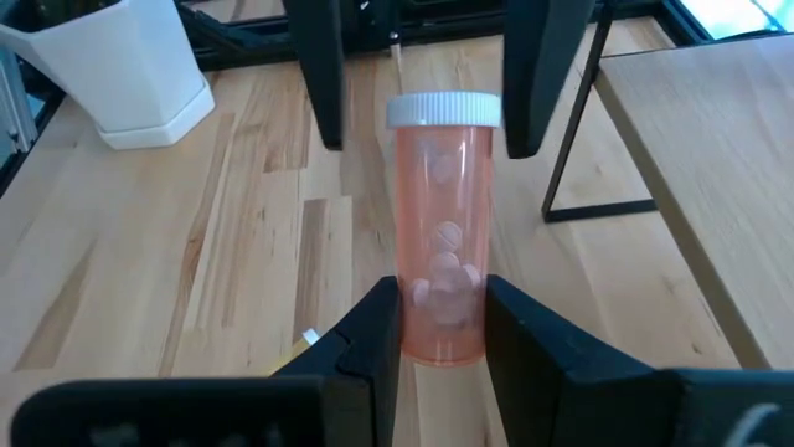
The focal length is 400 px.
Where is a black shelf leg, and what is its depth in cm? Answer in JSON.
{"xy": [622, 209], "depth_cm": 32.8}
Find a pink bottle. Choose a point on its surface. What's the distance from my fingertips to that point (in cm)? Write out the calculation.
Where the fingertips would meet: at (444, 291), depth ≈ 10.9 cm
Pink bottle: at (442, 122), depth ≈ 8.9 cm
Forward = object depth - fingertip depth = 8.9 - 10.9 = -2.0 cm
Right of the fingertips ≈ -0.2 cm
Down from the fingertips ≈ -4.1 cm
Distance = √(forward² + right² + down²) = √((-2.0)² + (-0.2)² + (-4.1)²) = 4.6 cm
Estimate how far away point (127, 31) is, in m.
0.330
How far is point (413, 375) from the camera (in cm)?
27.1
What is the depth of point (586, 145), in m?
0.370
